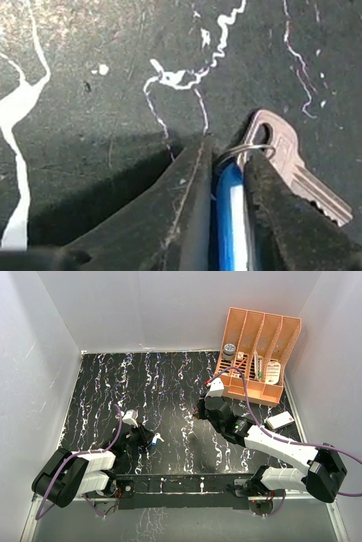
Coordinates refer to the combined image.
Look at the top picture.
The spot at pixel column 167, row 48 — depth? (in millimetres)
148mm.
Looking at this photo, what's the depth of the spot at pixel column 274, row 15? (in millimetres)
166mm.
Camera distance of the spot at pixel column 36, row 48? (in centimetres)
13.1cm.
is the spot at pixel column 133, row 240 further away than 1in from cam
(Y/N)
Y.
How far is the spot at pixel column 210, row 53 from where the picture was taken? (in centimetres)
15.4cm.
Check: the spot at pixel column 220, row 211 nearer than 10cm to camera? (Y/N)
N.
